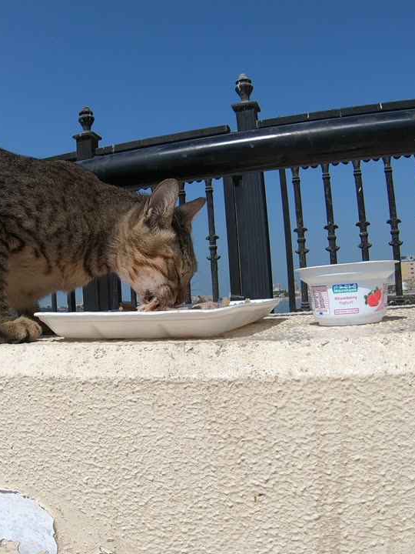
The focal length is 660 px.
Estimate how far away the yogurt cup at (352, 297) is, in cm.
66.2
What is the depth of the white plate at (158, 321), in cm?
63.7
